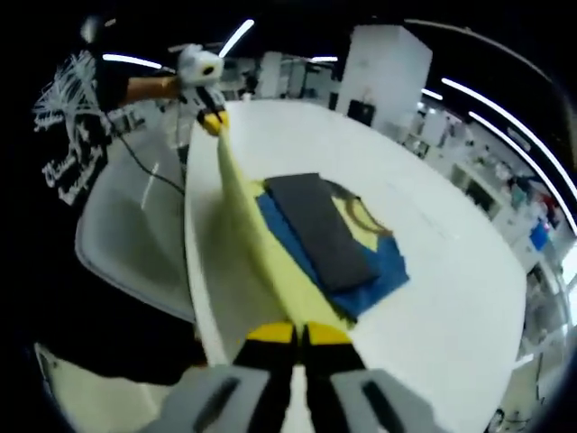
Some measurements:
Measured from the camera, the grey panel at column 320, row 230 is 32.5 centimeters away.
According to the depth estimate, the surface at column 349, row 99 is 244.8 centimeters from the camera.
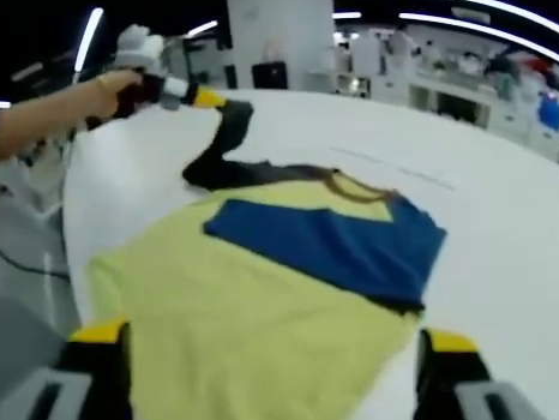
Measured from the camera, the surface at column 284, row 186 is 42.4 centimeters away.
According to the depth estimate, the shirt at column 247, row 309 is 23.7 centimeters from the camera.
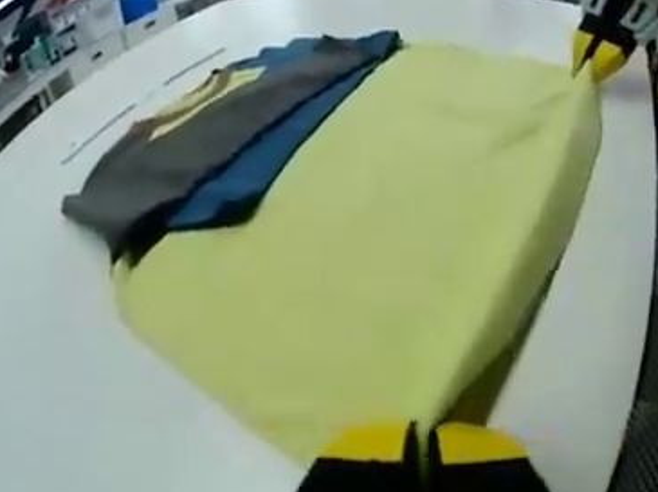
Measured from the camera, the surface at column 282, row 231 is 20.8 centimeters away.
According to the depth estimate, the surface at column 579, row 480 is 9.2 centimeters from the camera.
